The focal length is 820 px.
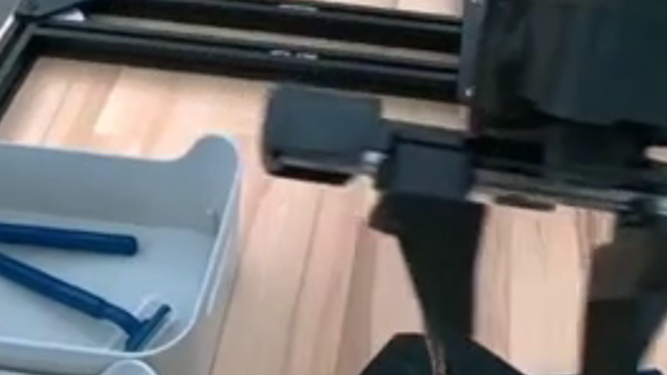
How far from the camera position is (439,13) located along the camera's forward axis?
2.074 feet

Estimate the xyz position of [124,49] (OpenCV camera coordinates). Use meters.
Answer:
(-0.145, -0.096, 0.581)

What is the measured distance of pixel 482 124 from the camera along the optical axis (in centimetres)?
24.8

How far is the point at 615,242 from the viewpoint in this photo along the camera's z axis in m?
0.26

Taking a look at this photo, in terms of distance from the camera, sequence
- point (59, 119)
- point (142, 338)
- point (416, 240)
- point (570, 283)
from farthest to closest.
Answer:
point (59, 119)
point (570, 283)
point (142, 338)
point (416, 240)

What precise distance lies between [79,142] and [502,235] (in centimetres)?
27.6

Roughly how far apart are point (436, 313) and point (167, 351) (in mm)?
144

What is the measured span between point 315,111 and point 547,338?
26.4 centimetres

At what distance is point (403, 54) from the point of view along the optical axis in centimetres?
59.0

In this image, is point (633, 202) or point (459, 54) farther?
point (459, 54)

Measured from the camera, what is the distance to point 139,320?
0.43 metres

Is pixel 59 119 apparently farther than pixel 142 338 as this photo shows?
Yes

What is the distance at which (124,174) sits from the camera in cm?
45.7

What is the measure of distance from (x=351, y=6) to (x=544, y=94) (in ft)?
1.39

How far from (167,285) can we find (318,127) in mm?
255

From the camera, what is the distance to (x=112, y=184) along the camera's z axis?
0.47 meters

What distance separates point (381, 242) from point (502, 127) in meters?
0.25

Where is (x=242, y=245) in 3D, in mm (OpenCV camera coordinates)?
(-53, 35, 481)

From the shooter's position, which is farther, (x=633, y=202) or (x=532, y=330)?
(x=532, y=330)

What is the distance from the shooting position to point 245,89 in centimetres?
57.3

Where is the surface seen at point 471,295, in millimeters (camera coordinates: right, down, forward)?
(42, 33, 244)

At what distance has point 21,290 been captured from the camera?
0.45 metres

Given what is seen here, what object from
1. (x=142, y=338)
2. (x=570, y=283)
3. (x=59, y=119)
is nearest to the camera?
(x=142, y=338)
